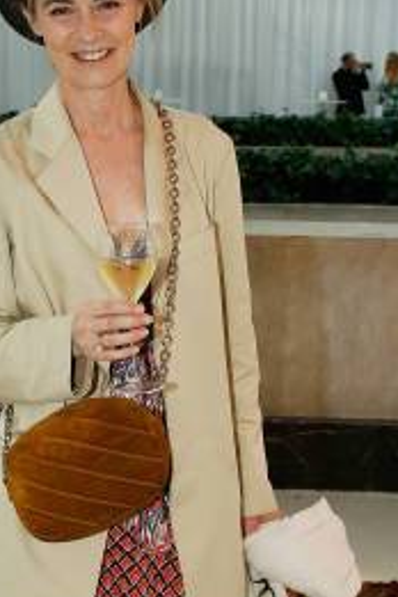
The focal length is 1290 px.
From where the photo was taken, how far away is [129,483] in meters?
1.77

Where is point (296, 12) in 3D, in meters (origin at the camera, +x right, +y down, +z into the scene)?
(1.45, -4.30, 20.31)

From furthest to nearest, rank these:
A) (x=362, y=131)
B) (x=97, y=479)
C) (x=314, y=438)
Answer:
(x=362, y=131)
(x=314, y=438)
(x=97, y=479)

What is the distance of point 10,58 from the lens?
2020cm

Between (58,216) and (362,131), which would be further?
(362,131)

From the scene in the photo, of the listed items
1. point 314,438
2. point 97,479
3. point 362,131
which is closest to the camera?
point 97,479

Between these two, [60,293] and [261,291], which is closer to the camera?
[60,293]

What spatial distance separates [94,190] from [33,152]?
0.11m

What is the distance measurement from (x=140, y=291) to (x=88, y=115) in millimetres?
357

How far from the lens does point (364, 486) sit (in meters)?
4.99

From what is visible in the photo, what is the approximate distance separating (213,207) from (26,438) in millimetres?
469

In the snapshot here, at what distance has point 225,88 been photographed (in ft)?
67.8

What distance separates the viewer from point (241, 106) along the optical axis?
68.2 feet

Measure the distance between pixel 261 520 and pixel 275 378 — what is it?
119 inches

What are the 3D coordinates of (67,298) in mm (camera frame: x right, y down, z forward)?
(-190, 0, 1874)

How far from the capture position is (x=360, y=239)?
16.3ft

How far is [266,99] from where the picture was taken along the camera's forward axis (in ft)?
67.8

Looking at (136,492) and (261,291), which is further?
(261,291)

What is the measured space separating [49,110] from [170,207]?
23cm

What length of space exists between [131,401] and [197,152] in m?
0.42

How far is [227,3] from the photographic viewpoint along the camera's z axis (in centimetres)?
2031

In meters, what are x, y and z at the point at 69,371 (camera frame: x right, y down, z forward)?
(-0.17, 0.10, 1.73)

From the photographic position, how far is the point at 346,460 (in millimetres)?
4984
